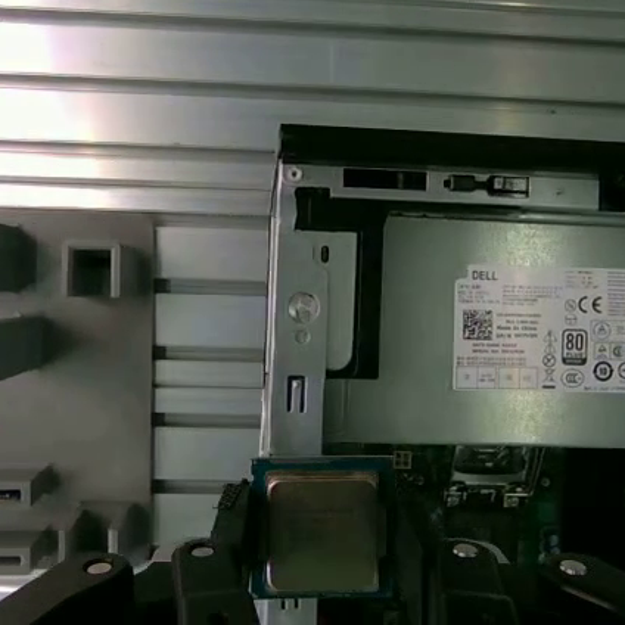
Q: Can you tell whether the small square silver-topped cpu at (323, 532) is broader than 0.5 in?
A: Yes
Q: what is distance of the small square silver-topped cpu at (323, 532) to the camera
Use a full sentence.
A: The small square silver-topped cpu at (323, 532) has a depth from the camera of 14.6 cm.
